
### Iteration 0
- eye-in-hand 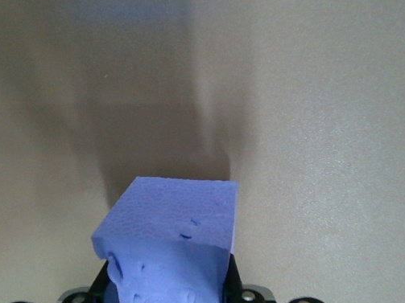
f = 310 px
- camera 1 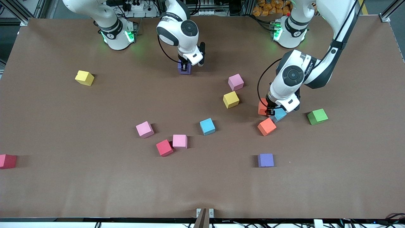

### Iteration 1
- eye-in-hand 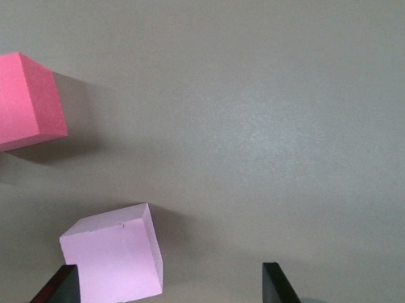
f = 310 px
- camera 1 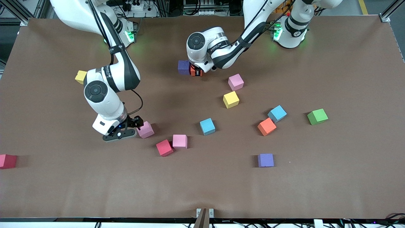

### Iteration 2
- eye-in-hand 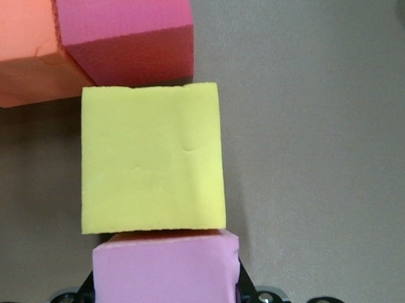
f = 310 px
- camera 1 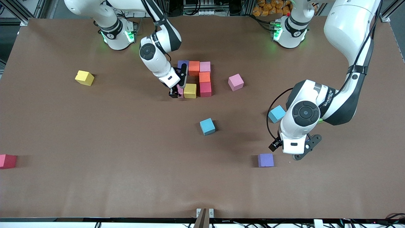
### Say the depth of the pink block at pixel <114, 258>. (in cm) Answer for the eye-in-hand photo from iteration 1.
22.2

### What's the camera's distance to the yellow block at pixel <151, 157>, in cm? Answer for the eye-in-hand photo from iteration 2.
13.0

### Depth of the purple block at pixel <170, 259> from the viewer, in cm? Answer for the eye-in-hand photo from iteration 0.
12.6

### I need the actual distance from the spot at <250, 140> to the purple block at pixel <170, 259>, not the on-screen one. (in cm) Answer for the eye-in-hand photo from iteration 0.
8.4

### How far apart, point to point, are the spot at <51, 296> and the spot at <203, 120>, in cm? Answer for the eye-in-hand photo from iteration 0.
18.1

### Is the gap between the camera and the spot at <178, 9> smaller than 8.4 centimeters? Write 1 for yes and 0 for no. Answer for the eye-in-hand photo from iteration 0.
0

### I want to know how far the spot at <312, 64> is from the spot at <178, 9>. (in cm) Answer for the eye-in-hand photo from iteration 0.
7.5

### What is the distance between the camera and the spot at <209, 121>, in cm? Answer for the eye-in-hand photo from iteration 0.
17.8

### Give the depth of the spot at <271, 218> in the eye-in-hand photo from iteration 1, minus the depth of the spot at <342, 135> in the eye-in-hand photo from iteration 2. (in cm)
10.2

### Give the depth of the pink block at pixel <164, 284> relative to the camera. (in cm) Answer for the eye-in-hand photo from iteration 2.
11.9

